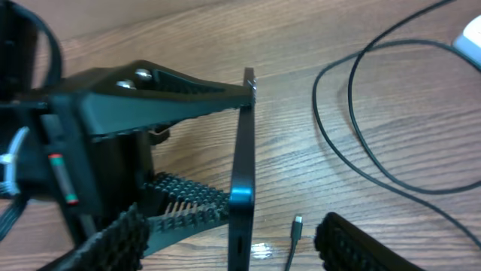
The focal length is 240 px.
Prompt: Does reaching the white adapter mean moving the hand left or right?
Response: Right.

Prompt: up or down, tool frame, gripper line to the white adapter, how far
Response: 0.048 metres up.

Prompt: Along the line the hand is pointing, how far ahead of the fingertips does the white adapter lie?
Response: 0.254 metres.

